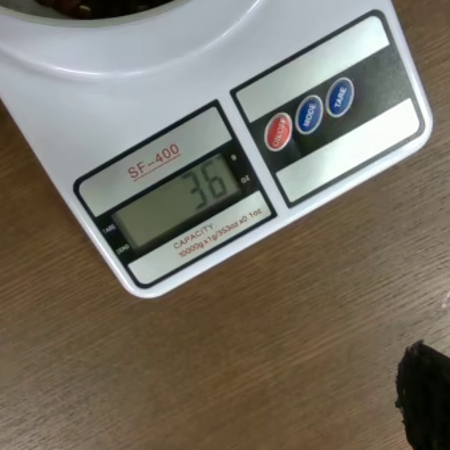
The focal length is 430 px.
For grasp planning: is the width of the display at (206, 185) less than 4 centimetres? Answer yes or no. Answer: yes
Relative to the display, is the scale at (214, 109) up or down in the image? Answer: up
